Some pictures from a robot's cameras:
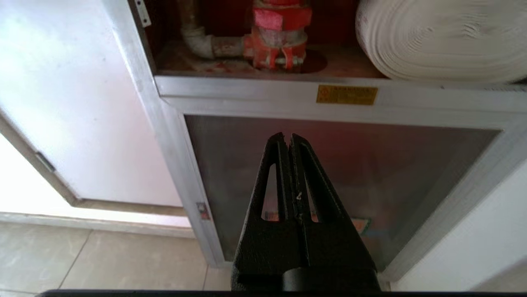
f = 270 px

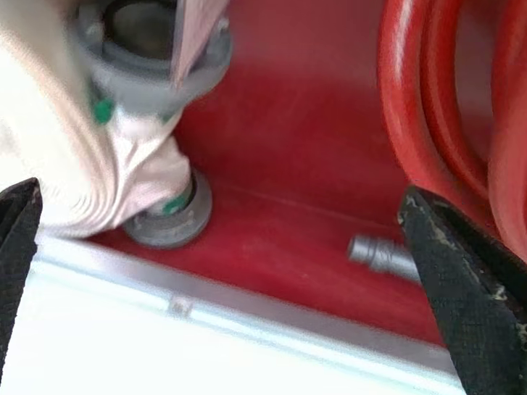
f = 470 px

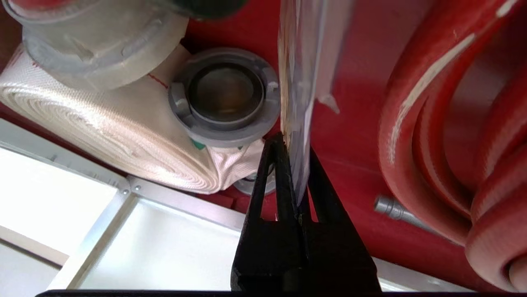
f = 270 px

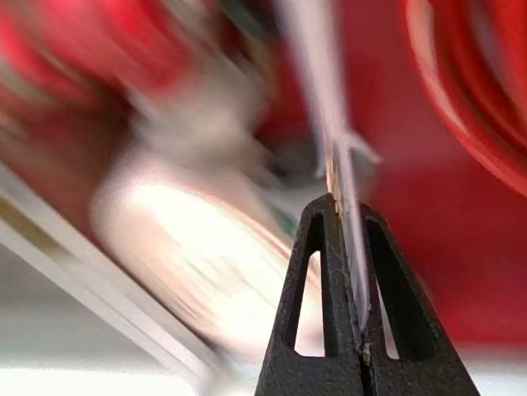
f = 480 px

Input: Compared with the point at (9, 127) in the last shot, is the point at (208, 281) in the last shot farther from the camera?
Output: yes
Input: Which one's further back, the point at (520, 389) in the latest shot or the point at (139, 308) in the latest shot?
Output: point at (139, 308) in the latest shot
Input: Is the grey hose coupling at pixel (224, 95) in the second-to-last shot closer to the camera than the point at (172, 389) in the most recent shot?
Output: yes
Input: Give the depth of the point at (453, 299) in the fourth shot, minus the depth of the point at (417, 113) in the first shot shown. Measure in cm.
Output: 12.4
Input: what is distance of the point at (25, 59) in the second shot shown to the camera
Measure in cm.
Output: 27.0
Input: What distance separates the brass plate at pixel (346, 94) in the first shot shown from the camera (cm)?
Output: 42.6
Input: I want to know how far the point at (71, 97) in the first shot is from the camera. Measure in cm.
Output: 76.2
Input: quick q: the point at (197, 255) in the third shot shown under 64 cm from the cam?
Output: yes
